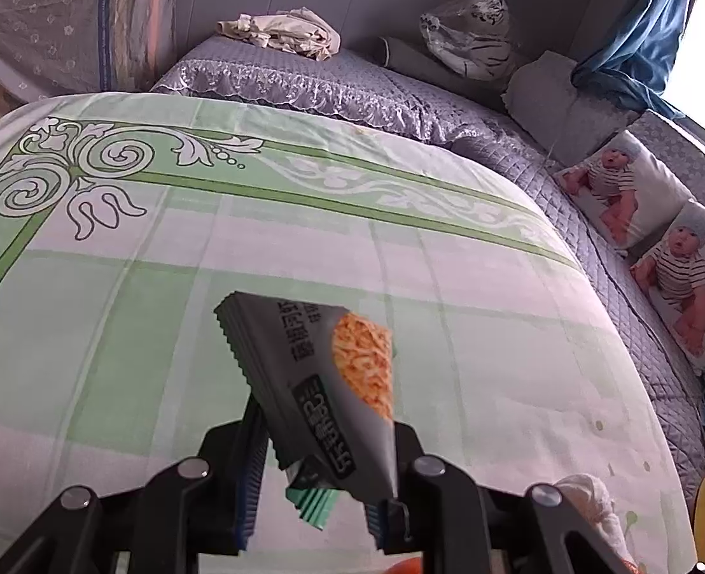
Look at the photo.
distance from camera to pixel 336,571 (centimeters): 13.9
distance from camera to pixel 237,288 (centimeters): 23.5
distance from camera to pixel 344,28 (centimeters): 173.8
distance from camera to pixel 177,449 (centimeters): 15.7
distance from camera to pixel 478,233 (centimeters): 37.8
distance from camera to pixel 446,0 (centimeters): 166.3
